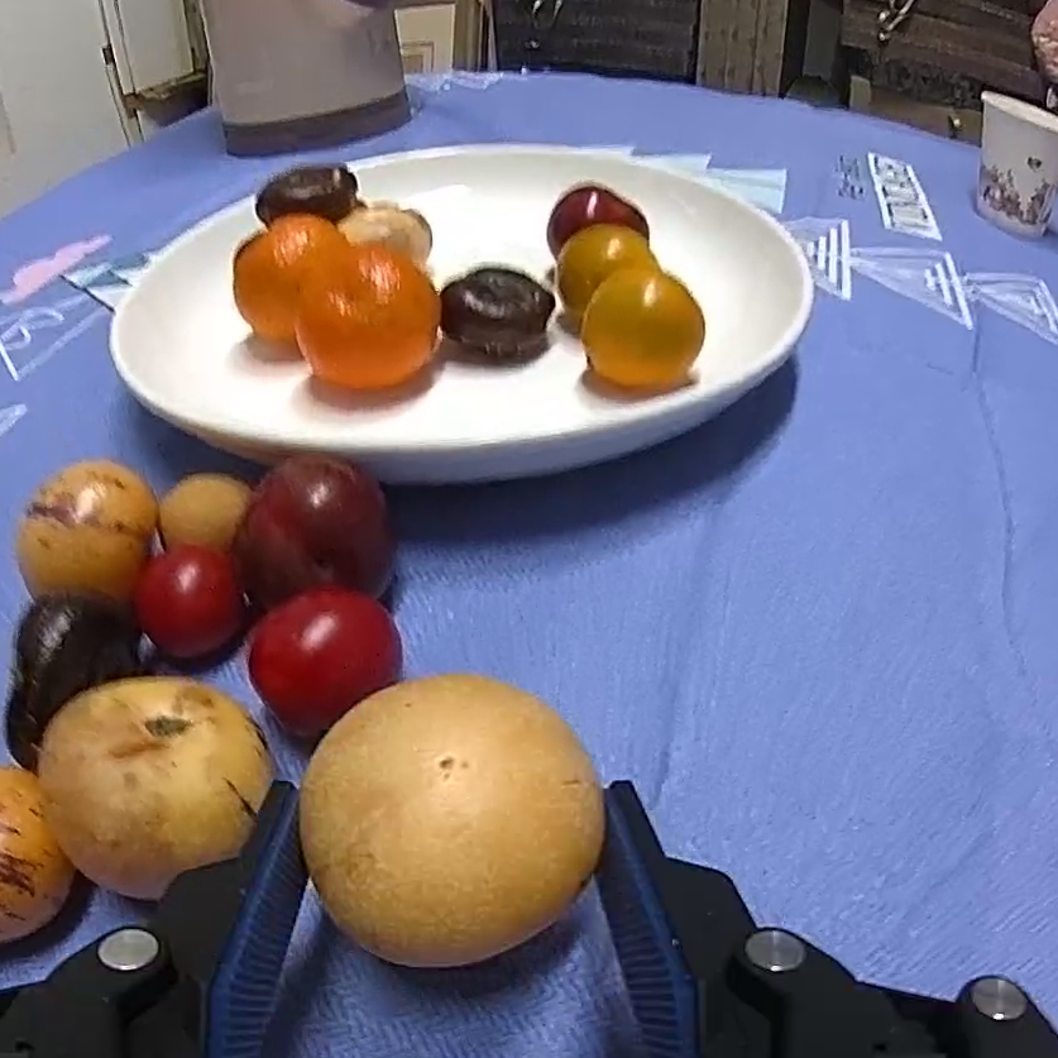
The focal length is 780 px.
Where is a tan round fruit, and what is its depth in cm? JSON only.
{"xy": [449, 803], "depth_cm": 9.9}
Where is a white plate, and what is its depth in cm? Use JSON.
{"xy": [182, 346], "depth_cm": 27.6}
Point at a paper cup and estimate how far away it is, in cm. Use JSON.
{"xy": [1025, 147], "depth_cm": 31.9}
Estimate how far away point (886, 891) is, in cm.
13.3
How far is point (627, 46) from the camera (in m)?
1.147
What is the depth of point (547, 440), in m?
0.182
